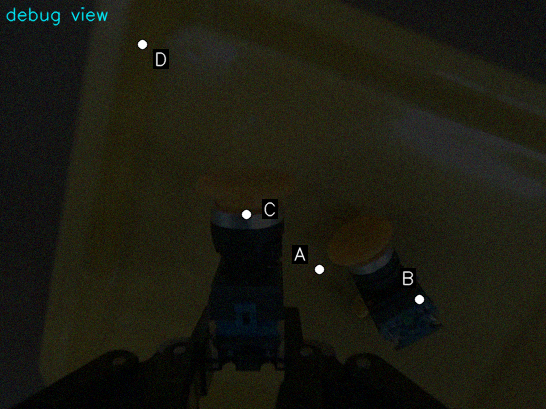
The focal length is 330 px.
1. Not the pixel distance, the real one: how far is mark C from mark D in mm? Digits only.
100
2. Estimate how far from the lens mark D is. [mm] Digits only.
154
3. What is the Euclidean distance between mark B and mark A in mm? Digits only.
61
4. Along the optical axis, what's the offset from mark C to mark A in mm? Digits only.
91
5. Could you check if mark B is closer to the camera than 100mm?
Nope.
